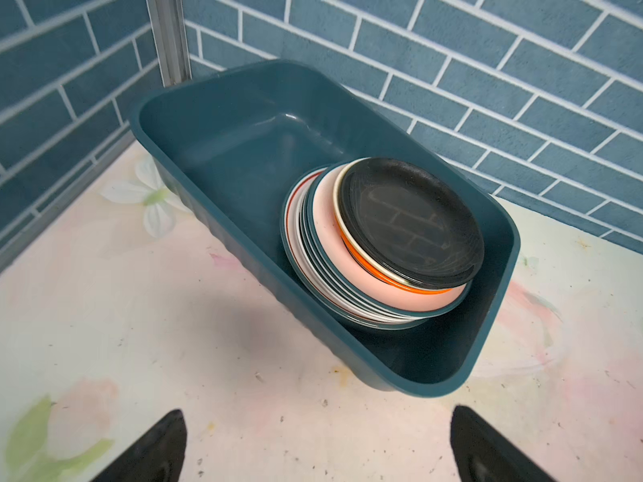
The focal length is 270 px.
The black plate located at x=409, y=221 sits 27.4 cm from the camera.
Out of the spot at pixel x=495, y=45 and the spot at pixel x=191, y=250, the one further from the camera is the spot at pixel x=495, y=45.
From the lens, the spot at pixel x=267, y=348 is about 22.9 cm away.
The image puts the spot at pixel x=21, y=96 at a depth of 25.5 cm.
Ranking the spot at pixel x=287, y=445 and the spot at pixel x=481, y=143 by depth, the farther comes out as the spot at pixel x=481, y=143.
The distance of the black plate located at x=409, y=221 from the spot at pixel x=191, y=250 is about 21.8 cm.
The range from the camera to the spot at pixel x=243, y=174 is 33.5 cm.
